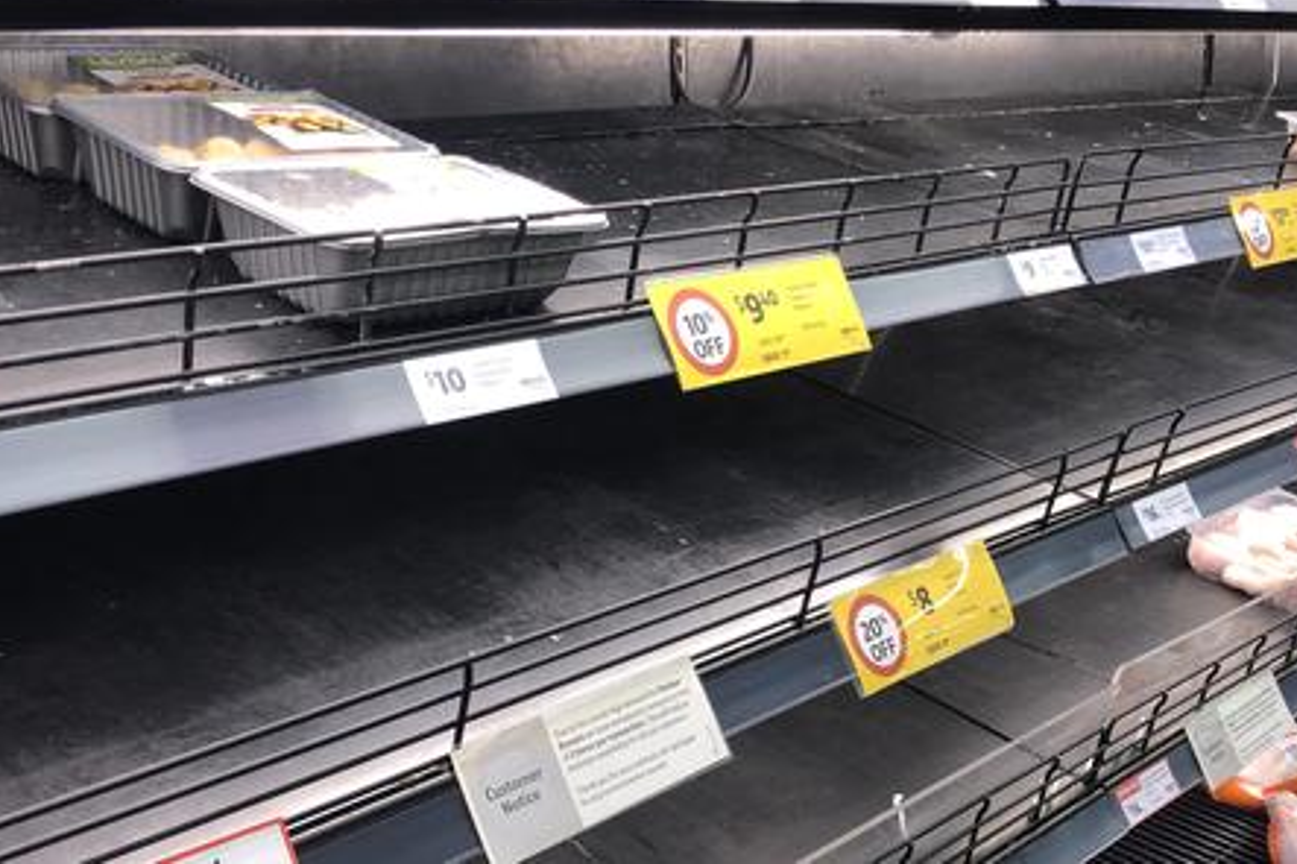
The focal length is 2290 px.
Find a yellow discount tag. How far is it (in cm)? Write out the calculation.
Pixel: (756, 320)
Opposite edges: (660, 332), (856, 308)
Span in pixels = √((856 − 660)² + (332 − 308)²) = 197 px
Real span ≈ 10.4 cm
Distance from the camera = focal length × real span ÷ span in pixels = 2290 × 10.4 ÷ 197 = 120.9 cm
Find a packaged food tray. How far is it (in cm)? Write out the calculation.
Pixel: (408, 229)
Opposite edges: (218, 215), (601, 229)
Span in pixels = √((601 − 218)² + (229 − 215)²) = 383 px
Real span ≈ 18.7 cm
Distance from the camera = focal length × real span ÷ span in pixels = 2290 × 18.7 ÷ 383 = 111.8 cm
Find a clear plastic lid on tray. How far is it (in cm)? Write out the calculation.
Pixel: (393, 197)
Opposite edges: (194, 180), (604, 215)
Span in pixels = √((604 − 194)² + (215 − 180)²) = 411 px
Real span ≈ 20.5 cm
Distance from the camera = focal length × real span ÷ span in pixels = 2290 × 20.5 ÷ 411 = 114.2 cm
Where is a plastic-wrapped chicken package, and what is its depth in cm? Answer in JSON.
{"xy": [1286, 549], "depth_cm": 204.3}
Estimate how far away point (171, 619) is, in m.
1.216
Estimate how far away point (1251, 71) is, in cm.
254.0
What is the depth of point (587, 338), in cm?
112.9
